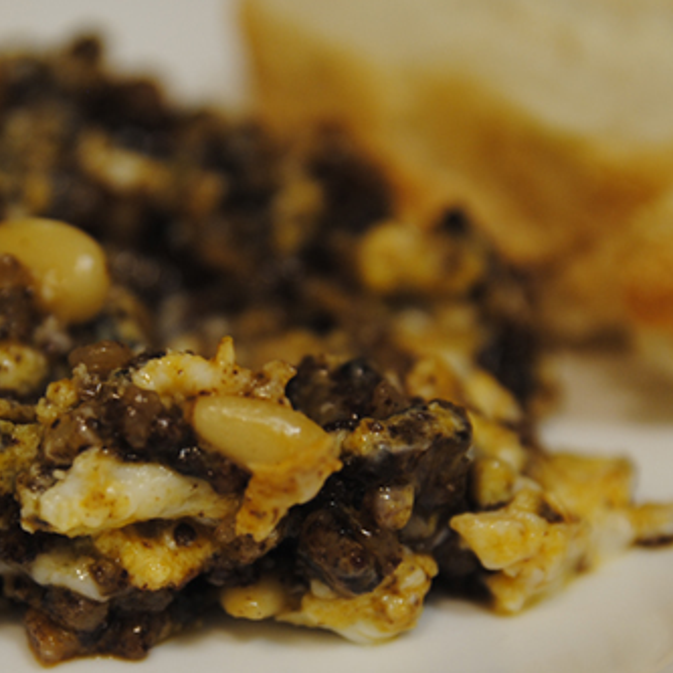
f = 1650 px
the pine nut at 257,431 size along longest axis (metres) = 0.011
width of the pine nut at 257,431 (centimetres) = 0.6
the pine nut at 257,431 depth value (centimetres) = 13.0
